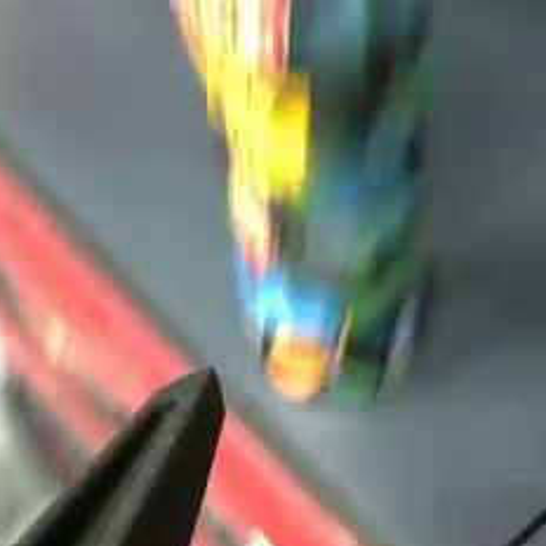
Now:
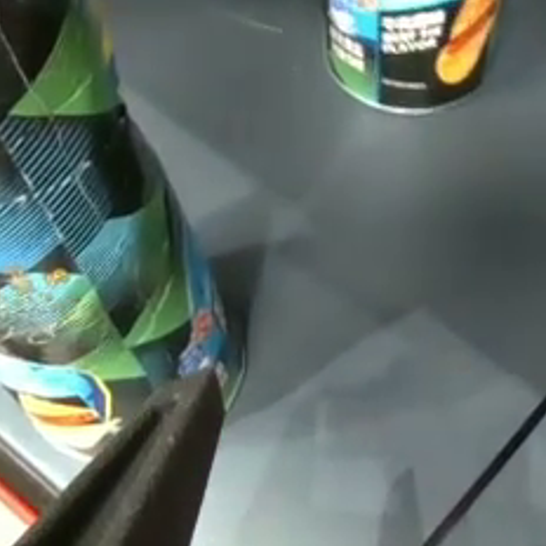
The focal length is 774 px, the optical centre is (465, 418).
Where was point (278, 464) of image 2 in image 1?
[431, 432]
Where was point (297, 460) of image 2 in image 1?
[454, 427]
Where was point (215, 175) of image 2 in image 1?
hidden
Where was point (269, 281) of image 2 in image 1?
[438, 295]
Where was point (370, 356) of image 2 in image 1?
[516, 358]
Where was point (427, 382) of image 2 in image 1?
out of view
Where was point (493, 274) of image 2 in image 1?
out of view
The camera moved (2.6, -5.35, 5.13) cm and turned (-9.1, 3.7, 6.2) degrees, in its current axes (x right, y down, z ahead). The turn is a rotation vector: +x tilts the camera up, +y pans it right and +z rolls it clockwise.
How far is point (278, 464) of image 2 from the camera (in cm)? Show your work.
Match in image 1: (431, 432)
Lens distortion: small
Without the rotation = (431, 432) rotated by (9.1, -3.7, -6.2) degrees = (375, 315)
Parallax in y = 315 - 464 = -149 px
Pixels from centre = 315 - 418 = -103 px
Depth = (focal length * move down - pixels from centre * move ahead) / parallax = (774 * (-5.35) - (-103) * 5.13) / (-149) = (-4140.9 - (-528.39)) / (-149) = -3612.51 / (-149) = 24.2 cm
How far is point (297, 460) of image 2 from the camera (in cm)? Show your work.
Match in image 1: (454, 427)
Lens distortion: small
Without the rotation = (454, 427) rotated by (9.1, -3.7, -6.2) degrees = (398, 307)
Parallax in y = 307 - 460 = -153 px
Pixels from centre = 307 - 418 = -111 px
Depth = (focal length * move down - pixels from centre * move ahead) / parallax = (774 * (-5.35) - (-111) * 5.13) / (-153) = (-4140.9 - (-569.43)) / (-153) = -3571.47 / (-153) = 23.3 cm
